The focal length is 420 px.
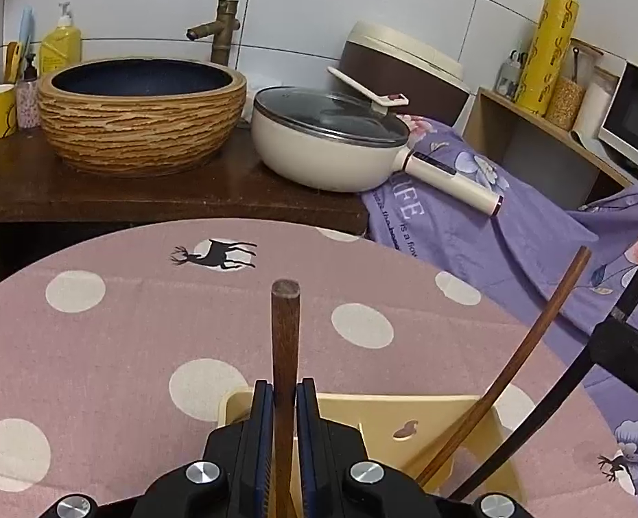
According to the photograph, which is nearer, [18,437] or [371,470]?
[371,470]

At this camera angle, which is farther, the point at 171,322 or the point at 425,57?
the point at 425,57

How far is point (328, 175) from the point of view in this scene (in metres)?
0.676

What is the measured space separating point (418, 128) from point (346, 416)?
0.727m

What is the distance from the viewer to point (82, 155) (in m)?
0.571

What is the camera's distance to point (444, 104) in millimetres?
875

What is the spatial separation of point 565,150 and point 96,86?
46.10 inches

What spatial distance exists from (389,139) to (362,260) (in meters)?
0.227

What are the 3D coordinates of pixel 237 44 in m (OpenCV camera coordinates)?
(-0.185, -0.518, 0.904)

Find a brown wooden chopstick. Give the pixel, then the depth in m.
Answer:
(286, 344), 0.116 m

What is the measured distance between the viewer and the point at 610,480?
1.124 feet

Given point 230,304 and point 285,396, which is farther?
point 230,304

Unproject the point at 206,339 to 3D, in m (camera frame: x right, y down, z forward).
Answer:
(-0.112, 0.079, 0.402)

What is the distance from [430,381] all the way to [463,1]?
1.030 meters

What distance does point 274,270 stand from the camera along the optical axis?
51.5cm

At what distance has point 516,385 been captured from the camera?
1.449 ft

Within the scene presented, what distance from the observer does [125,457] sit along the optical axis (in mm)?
278

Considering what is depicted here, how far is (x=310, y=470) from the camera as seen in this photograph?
79mm
